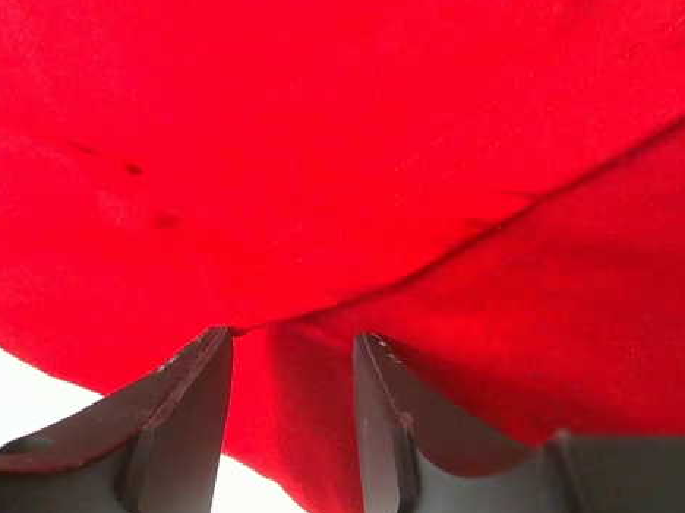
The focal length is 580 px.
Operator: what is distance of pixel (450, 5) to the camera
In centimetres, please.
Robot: 12.2
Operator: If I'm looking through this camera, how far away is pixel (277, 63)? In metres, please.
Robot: 0.148
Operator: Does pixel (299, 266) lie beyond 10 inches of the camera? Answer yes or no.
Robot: No
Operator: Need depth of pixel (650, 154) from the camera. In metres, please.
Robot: 0.112
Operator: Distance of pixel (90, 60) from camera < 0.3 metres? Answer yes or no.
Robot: Yes
